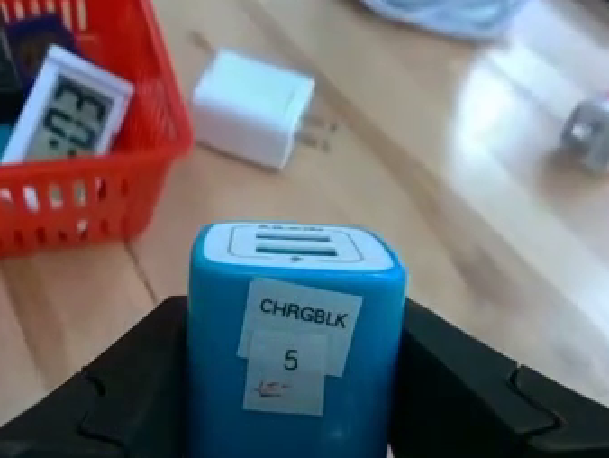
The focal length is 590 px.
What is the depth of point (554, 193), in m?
0.269
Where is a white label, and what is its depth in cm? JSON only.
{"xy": [285, 354], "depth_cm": 8.5}
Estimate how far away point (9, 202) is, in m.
0.177
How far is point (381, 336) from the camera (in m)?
0.085
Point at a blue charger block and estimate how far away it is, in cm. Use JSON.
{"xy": [298, 285], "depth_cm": 8.3}
